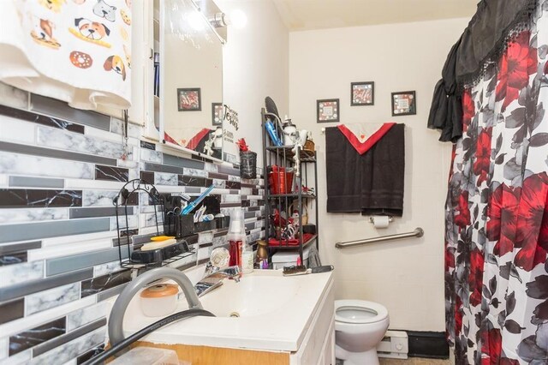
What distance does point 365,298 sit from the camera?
2.54 m

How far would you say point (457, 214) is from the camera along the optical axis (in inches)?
82.4

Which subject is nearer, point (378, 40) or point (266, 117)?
point (266, 117)

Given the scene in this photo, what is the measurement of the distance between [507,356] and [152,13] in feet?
5.49

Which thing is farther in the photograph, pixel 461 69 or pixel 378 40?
pixel 378 40

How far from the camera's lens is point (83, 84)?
2.03 feet

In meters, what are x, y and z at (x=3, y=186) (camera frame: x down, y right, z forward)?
(0.01, -0.44, 0.54)

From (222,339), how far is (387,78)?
2.38 meters

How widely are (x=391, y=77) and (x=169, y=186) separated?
2116mm

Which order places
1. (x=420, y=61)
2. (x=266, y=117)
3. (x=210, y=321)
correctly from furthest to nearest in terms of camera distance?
(x=420, y=61) → (x=266, y=117) → (x=210, y=321)

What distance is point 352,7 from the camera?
232 cm

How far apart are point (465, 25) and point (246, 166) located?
2.08m

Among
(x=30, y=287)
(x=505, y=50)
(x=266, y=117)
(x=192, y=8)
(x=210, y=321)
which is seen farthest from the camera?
(x=266, y=117)

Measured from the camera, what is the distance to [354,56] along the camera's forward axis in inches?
103

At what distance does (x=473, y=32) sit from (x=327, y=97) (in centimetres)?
105

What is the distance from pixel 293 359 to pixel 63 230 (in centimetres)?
53

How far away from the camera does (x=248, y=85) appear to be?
5.81 feet

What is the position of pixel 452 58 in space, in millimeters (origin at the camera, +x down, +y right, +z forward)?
(-819, 1181, 2203)

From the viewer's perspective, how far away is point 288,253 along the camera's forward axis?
1.98m

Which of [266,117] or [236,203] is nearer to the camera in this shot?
[236,203]

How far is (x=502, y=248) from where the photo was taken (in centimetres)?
132

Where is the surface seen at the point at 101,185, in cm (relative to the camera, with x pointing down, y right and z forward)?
(1, -39, 75)

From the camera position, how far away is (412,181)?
8.22 ft
